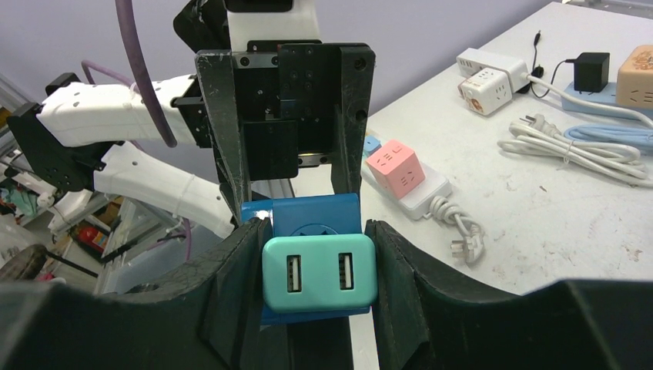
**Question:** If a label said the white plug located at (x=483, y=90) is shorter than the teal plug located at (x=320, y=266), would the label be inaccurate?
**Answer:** yes

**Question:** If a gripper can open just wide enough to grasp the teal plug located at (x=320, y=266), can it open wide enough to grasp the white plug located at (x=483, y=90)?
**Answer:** no

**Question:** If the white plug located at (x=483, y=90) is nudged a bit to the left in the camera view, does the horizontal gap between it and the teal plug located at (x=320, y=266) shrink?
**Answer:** yes

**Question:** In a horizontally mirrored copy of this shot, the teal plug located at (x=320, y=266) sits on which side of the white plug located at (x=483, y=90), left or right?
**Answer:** right

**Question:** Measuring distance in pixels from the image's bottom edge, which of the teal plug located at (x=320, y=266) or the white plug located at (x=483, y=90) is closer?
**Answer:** the teal plug

